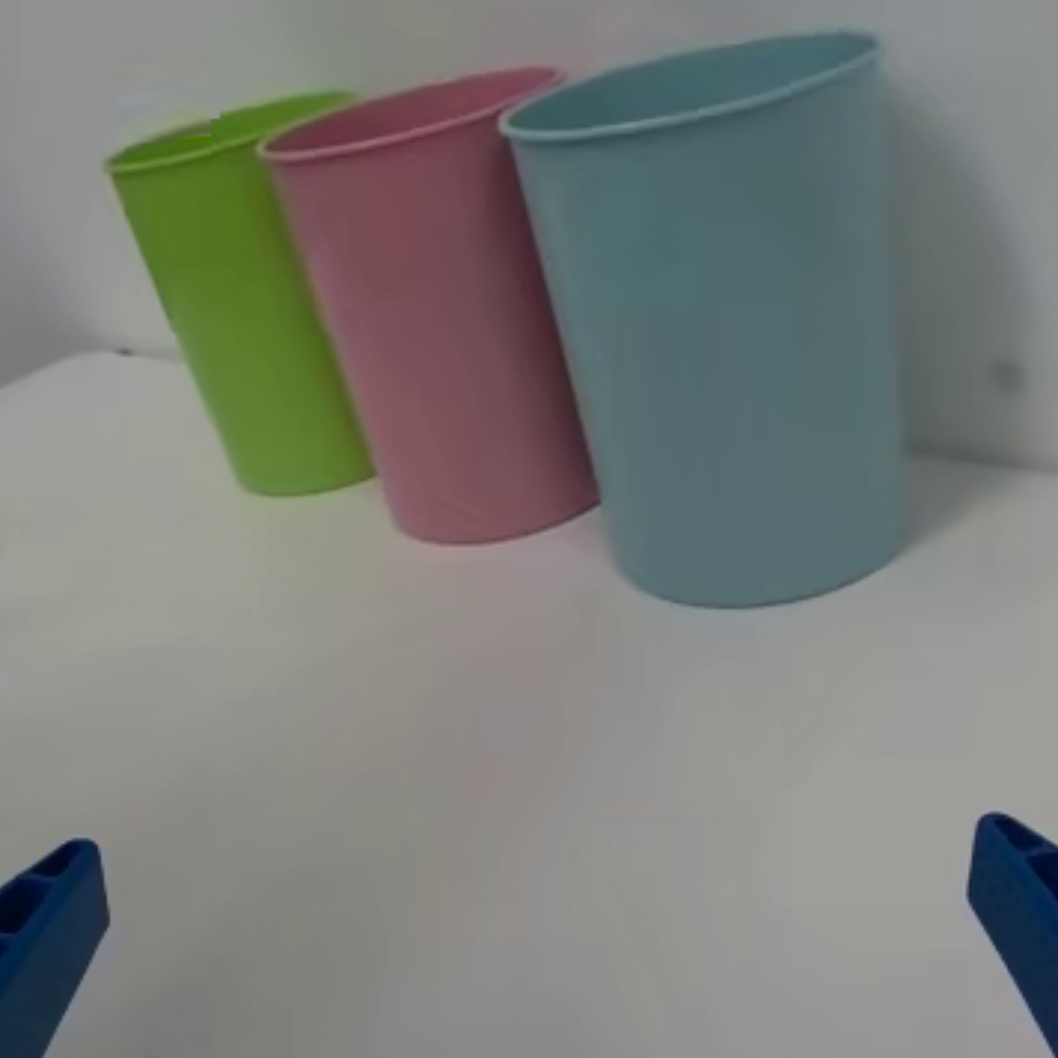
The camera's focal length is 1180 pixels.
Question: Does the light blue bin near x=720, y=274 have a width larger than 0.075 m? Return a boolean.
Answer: True

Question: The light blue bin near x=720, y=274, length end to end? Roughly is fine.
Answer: Approx. 0.26 m

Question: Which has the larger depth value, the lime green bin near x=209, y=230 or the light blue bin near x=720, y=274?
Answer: The lime green bin

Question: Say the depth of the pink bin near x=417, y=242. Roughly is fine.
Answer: Approx. 0.56 m

